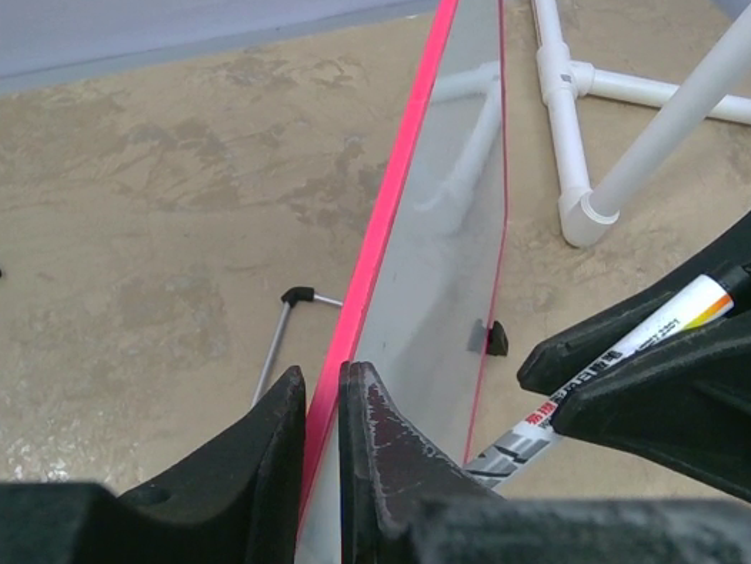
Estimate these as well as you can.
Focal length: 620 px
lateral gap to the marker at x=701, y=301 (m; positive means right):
0.09
